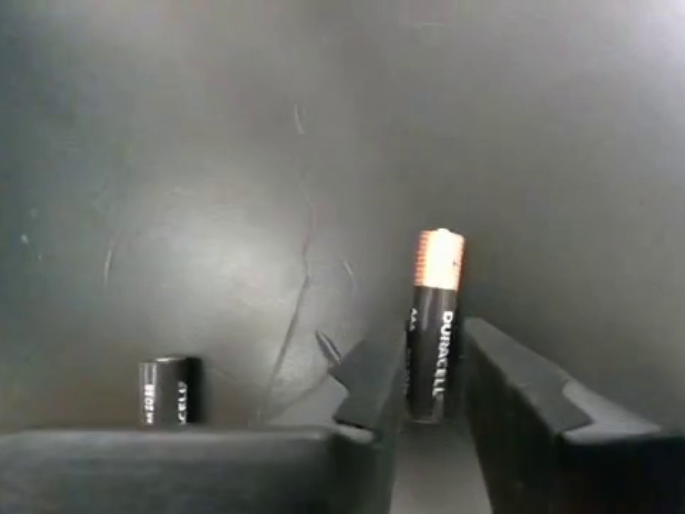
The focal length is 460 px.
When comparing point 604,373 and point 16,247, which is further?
point 16,247

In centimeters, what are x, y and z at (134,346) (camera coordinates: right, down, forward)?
(-5.8, 2.5, 13.7)

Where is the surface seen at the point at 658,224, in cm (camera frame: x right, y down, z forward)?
(8.4, -0.9, 11.4)

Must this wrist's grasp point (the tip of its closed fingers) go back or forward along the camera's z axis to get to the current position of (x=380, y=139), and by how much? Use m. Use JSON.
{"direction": "forward", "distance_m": 0.026}

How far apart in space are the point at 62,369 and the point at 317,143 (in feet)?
0.321

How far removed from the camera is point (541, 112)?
12.6 centimetres

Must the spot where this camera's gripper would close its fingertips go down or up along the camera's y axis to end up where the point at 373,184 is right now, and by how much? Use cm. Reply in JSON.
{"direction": "up", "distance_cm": 4.1}

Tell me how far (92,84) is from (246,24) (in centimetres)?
5.3

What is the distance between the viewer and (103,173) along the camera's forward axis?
0.487 feet

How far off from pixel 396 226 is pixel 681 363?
0.082 meters

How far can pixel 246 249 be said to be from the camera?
0.135m

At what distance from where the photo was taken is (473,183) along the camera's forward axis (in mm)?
126

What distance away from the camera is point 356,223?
13.0 cm

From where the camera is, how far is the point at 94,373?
13.8cm

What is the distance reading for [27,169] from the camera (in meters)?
0.153

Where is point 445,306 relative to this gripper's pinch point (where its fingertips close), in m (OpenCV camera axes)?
(0.004, -0.008, 0.004)

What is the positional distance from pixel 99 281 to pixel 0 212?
41 mm

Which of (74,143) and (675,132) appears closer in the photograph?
(675,132)

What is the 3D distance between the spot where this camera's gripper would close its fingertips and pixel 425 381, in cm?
0.9

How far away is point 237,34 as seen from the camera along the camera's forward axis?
148 millimetres

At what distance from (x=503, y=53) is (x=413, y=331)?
8.5 cm

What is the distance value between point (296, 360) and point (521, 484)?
73 mm

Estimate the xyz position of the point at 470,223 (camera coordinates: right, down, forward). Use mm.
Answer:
(35, -9, 124)

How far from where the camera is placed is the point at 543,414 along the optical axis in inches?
2.33
